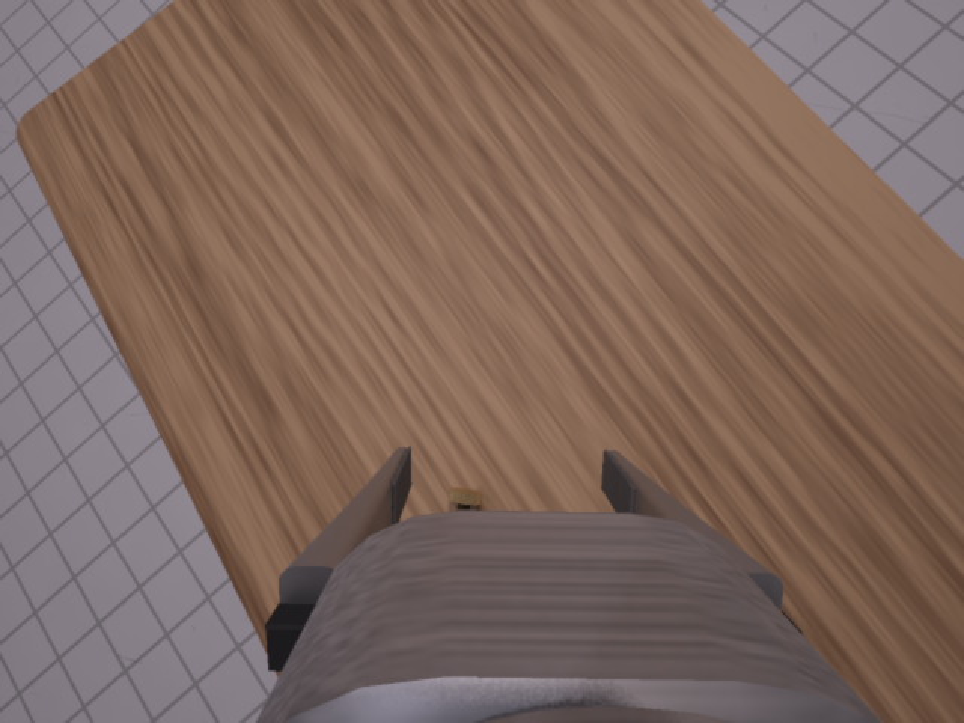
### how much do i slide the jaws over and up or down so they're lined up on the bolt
1.5 cm left, 2.6 cm down.

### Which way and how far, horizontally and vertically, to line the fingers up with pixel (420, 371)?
3.7 cm left, 2.0 cm up.

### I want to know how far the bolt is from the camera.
18.9 cm.

